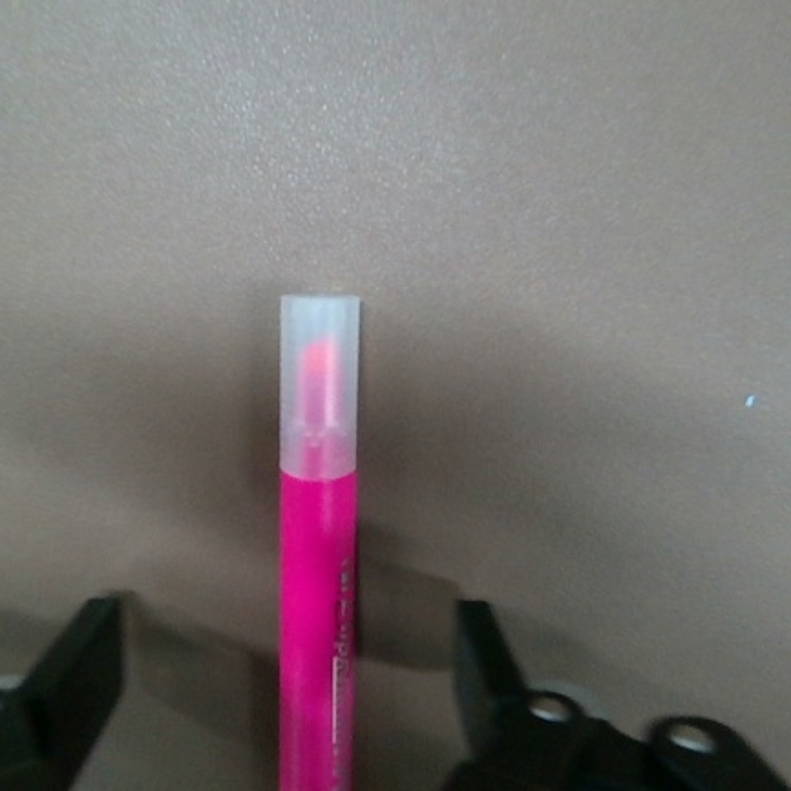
What's the depth to the pink marker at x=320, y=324?
Roughly 13.9cm
